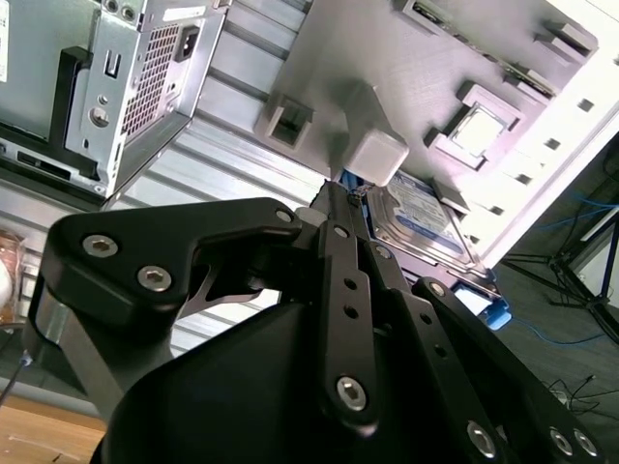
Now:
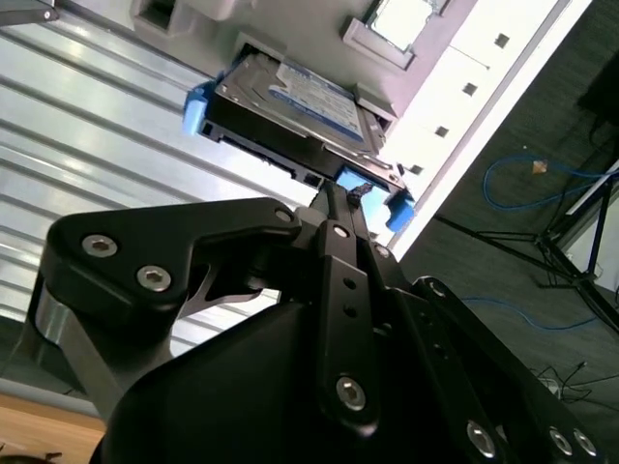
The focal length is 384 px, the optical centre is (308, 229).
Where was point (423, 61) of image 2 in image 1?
[491, 163]
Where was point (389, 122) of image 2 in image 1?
[464, 214]
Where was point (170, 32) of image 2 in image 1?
[296, 147]
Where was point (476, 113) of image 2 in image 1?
[529, 198]
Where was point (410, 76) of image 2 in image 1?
[480, 174]
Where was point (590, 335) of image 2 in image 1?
[599, 350]
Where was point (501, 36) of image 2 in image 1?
[552, 140]
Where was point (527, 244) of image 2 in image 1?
[541, 265]
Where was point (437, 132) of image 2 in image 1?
[493, 211]
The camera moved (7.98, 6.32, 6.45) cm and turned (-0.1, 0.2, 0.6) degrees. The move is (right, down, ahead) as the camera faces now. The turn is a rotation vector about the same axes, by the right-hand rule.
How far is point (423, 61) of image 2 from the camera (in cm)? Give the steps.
In image 1: (491, 163)
Lens distortion: small
Without the rotation = (491, 163) rotated by (0.1, -0.2, -0.6) degrees = (489, 161)
Shift in y = 161 - 61 = 100 px
Pixels from centre = 161 - 229 = -68 px
Depth = (focal length * move down - pixels from centre * move ahead) / shift = (384 * 6.32 - (-68) * 6.45) / 100 = (2426.88 - (-438.6)) / 100 = 2865.48 / 100 = 28.7 cm
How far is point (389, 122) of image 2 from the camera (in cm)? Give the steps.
In image 1: (464, 214)
Lens distortion: small
Without the rotation = (464, 214) rotated by (0.1, -0.2, -0.6) degrees = (462, 212)
Shift in y = 212 - 122 = 90 px
Pixels from centre = 212 - 229 = -17 px
Depth = (focal length * move down - pixels from centre * move ahead) / shift = (384 * 6.32 - (-17) * 6.45) / 90 = (2426.88 - (-109.65)) / 90 = 2536.53 / 90 = 28.2 cm
